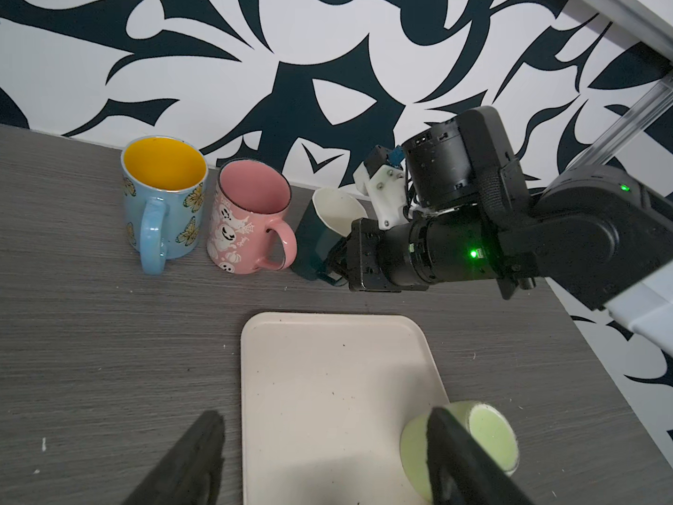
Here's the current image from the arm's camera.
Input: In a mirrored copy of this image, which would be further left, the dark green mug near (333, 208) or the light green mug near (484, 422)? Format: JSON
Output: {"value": "the light green mug"}
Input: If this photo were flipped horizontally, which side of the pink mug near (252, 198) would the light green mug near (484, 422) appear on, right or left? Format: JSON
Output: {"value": "left"}
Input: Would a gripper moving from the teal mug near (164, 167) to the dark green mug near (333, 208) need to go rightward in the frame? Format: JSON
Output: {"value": "yes"}
